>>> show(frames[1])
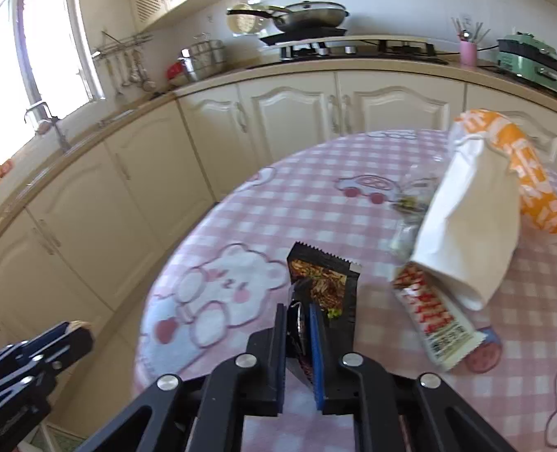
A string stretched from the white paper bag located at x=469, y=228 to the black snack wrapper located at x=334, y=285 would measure 8.1 centimetres.
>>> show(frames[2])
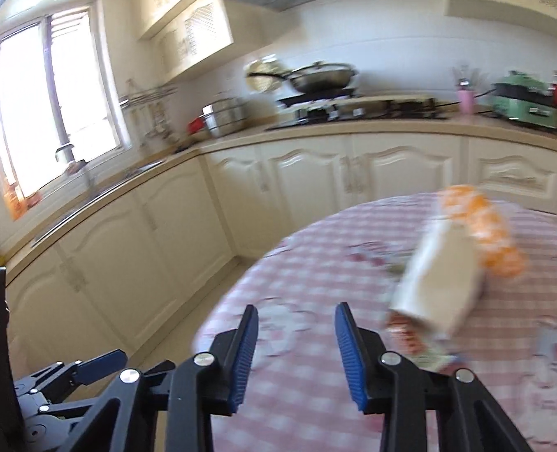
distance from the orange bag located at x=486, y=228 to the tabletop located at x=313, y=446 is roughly 23.0 centimetres
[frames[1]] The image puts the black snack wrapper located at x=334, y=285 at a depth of 13.7 centimetres.
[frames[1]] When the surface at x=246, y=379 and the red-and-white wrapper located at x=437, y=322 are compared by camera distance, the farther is the red-and-white wrapper located at x=437, y=322.
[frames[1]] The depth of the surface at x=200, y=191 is 139.7 centimetres.
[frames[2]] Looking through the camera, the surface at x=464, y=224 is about 19.2 centimetres away.
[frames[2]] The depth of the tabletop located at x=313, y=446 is 12.4 centimetres.
